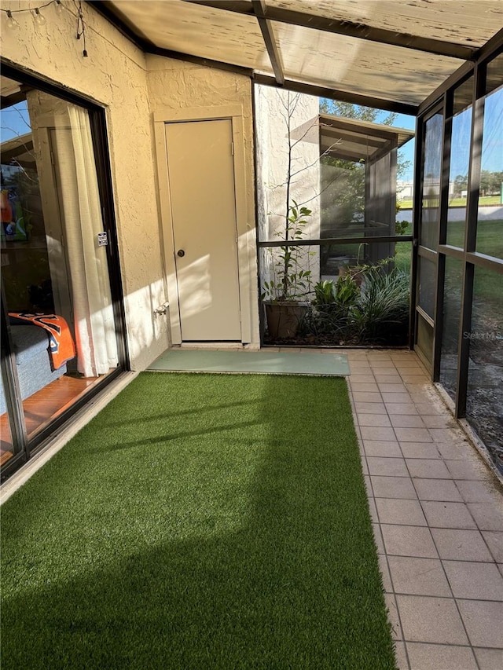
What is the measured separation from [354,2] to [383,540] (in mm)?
2609

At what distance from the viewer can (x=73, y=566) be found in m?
1.98

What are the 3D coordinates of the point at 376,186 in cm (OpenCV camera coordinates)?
(125, -148, 480)

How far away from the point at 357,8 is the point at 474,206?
1.26 meters

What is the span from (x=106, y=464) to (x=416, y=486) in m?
1.72

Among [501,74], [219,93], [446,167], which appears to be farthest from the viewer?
[219,93]

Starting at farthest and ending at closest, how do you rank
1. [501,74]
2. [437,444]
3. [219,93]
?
[219,93] → [437,444] → [501,74]

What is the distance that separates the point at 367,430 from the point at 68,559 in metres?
1.92

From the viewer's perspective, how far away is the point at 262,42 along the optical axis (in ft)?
11.6

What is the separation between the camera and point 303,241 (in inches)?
195

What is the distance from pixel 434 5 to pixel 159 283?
340 centimetres

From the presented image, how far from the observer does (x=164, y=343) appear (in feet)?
16.7

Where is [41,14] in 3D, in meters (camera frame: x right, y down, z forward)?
(-1.24, -1.89, 2.85)

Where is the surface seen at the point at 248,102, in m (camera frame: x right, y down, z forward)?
(-0.03, -2.22, 4.60)

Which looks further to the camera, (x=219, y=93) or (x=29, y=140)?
(x=219, y=93)

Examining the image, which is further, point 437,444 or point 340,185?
point 340,185

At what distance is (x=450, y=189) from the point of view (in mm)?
3562

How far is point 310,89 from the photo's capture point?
4.55 meters

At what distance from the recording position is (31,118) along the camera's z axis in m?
3.02

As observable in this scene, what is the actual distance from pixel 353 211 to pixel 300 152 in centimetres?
83

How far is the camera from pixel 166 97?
184 inches

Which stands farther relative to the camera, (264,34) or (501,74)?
(264,34)

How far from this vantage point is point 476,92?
9.04ft
